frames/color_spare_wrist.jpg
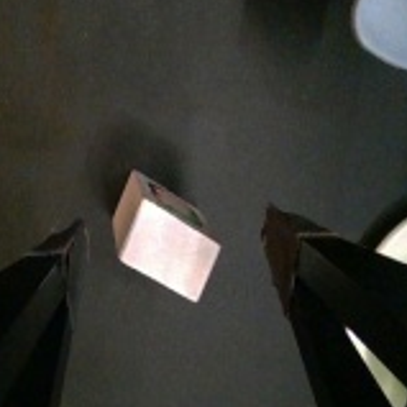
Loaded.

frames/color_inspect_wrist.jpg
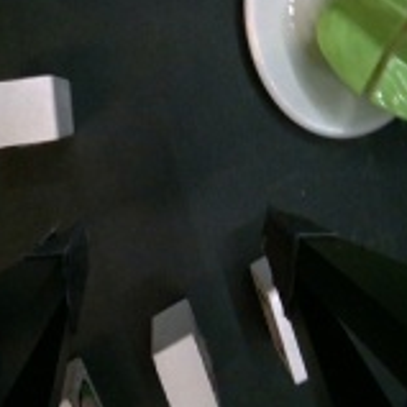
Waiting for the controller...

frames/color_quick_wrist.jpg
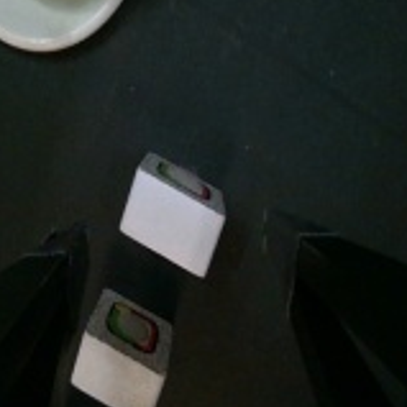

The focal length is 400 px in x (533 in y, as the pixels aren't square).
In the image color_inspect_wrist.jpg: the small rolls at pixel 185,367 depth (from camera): 18.5 centimeters
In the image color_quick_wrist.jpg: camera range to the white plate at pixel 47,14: 16.9 centimeters
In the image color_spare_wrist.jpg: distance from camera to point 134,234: 15.4 centimeters
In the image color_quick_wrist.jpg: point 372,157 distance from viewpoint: 18.4 centimeters
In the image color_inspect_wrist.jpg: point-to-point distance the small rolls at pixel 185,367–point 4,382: 11.8 centimeters
